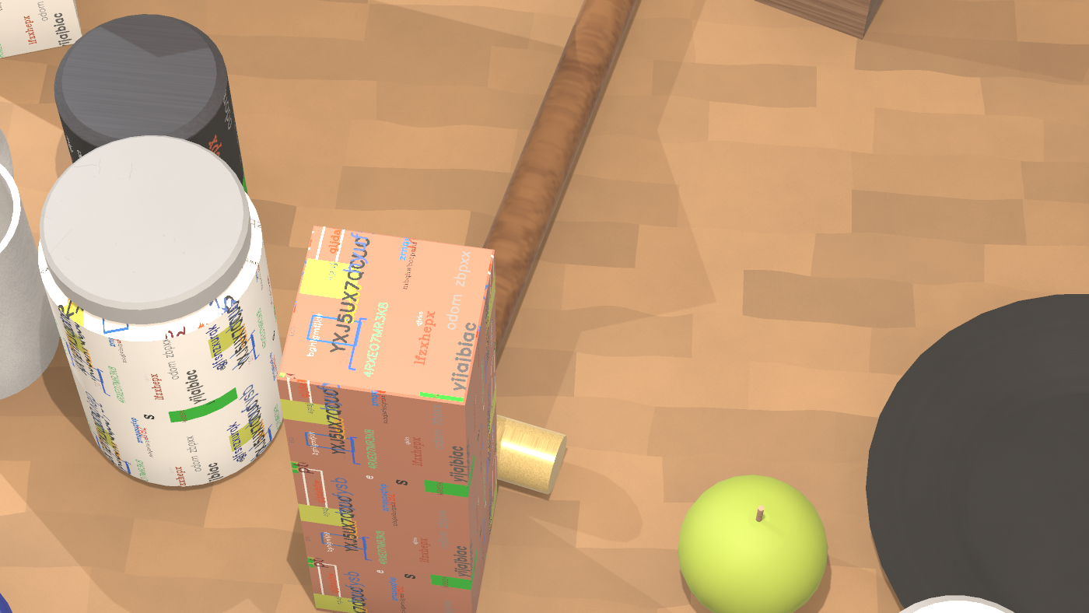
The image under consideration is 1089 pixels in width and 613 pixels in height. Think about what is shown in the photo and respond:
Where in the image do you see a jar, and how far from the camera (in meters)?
(164,308), 0.908 meters

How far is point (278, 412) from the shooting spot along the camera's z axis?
1.033 m

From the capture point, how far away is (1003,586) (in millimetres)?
1009

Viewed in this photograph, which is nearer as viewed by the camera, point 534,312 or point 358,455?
point 358,455

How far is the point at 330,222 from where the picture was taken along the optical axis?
3.625 ft

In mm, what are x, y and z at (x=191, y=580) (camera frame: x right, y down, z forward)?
(-151, 117, 1010)

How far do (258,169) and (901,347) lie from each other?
31.3 centimetres

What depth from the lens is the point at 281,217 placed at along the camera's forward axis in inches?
43.55

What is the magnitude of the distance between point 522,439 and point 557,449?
0.016 metres

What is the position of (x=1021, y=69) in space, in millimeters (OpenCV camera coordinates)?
(234, -116, 1156)

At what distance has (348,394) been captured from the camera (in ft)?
2.734

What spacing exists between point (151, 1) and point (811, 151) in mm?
335

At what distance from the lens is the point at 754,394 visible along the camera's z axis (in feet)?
3.479

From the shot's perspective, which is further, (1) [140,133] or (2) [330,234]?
(1) [140,133]

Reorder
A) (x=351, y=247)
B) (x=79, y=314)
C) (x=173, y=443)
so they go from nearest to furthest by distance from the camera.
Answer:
1. (x=351, y=247)
2. (x=79, y=314)
3. (x=173, y=443)

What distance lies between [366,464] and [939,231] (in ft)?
1.158

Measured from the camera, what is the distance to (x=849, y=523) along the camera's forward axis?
1.028 m

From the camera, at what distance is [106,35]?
102.2 centimetres
